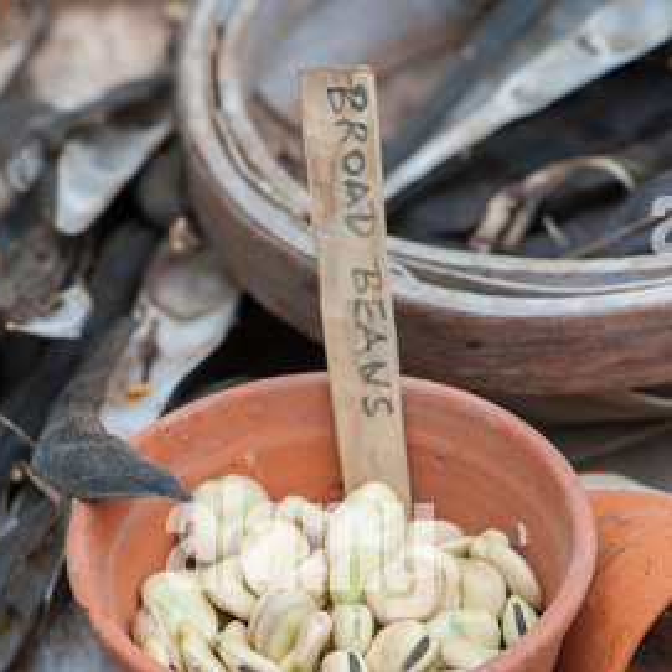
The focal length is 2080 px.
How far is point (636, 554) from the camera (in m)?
0.515
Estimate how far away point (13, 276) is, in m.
0.622
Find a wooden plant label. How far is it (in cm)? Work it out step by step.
Location: (355, 276)
Edges: (336, 73), (405, 504)
Size in the image = sqrt((405 - 336)**2 + (504 - 73)**2) = 436 px
Actual size ~ 10.8 cm
Distance from the camera = focal length * actual size / size in the image = 2080 * 10.8 / 436 = 51.5 cm
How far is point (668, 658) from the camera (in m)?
0.553
